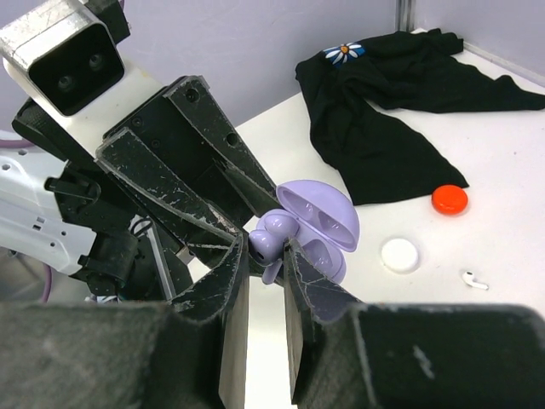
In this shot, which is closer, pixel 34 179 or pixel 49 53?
pixel 49 53

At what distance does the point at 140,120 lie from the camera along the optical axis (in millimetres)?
179

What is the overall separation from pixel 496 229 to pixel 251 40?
0.559 m

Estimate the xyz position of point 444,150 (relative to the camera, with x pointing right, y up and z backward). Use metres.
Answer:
(0.293, 0.094, -0.563)

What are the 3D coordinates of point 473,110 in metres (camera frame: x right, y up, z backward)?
(0.362, 0.171, -0.592)

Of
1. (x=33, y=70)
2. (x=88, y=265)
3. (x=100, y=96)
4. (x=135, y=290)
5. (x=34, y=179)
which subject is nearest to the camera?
(x=33, y=70)

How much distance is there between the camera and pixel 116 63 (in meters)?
0.174

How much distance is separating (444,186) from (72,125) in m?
0.494

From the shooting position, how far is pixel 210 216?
172mm

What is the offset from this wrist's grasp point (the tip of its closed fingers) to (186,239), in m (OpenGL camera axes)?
(-0.051, -0.004, -0.055)

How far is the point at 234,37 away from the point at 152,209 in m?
0.577

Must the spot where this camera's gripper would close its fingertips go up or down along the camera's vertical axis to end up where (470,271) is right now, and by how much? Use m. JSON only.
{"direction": "down", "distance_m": 0.072}

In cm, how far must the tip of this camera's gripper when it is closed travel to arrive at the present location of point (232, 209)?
7.7

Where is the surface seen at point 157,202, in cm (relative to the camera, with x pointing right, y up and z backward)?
(-6.0, 0.2, -17.2)

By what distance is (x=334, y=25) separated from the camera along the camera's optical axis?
0.731 metres

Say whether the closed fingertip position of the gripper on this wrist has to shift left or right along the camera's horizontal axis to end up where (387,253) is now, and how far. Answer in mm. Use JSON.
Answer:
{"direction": "right", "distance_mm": 166}

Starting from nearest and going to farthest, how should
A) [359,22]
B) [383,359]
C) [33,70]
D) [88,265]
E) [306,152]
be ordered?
[383,359]
[33,70]
[88,265]
[306,152]
[359,22]

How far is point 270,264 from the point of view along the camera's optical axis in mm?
150

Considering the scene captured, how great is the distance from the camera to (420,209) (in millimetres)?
513

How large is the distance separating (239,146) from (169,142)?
0.137ft

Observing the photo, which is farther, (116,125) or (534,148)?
(534,148)

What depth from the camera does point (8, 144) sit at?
28.8 cm

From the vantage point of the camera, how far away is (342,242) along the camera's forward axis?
0.149m

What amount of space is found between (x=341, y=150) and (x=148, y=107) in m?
0.454

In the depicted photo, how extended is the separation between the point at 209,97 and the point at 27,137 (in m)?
0.163

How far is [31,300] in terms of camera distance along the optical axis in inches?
23.81

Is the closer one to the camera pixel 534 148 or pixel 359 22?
pixel 534 148
